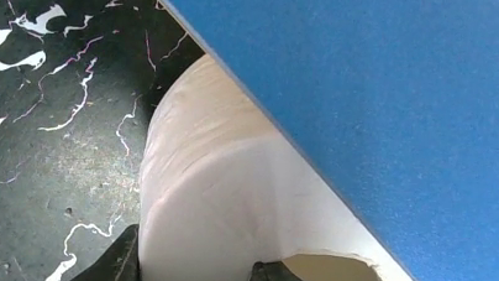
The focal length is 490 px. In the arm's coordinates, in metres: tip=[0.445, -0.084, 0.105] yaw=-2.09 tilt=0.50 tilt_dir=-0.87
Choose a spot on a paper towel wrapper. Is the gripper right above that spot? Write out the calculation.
Paper towel wrapper: at (231, 197)
Spot straight below the gripper: (198, 242)
Offset right in the picture ≈ 0.003 m
Offset up in the picture ≈ 0.029 m
Picture right, in the arm's axes = (cos(yaw), sin(yaw)) = (cos(-2.09), sin(-2.09)) = (-0.496, -0.868)
Picture up, in the arm's axes = (-sin(yaw), cos(yaw)) = (0.868, -0.496)
Move = offset right × picture right + offset up × picture up = 0.003 × (-0.496, -0.868) + 0.029 × (0.868, -0.496) = (0.024, -0.017) m
Target = tip + move = (0.445, -0.084) + (0.024, -0.017) = (0.469, -0.101) m
Length of the move = √(0.024² + (-0.017)²) = 0.029 m
Lined up (within 0.02 m)? 0.029 ≥ 0.02, so no
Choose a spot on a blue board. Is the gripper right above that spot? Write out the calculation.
Blue board: at (415, 26)
Spot straight below the gripper: (198, 242)
Offset right in the picture ≈ 0.022 m
Offset up in the picture ≈ 0.069 m
Picture right, in the arm's axes = (cos(yaw), sin(yaw)) = (cos(-2.09), sin(-2.09)) = (-0.496, -0.868)
Picture up, in the arm's axes = (-sin(yaw), cos(yaw)) = (0.868, -0.496)
Move = offset right × picture right + offset up × picture up = 0.022 × (-0.496, -0.868) + 0.069 × (0.868, -0.496) = (0.049, -0.053) m
Target = tip + move = (0.445, -0.084) + (0.049, -0.053) = (0.494, -0.137) m
Length of the move = √(0.049² + (-0.053)²) = 0.072 m
Lined up (within 0.02 m)? 0.072 ≥ 0.02, so no
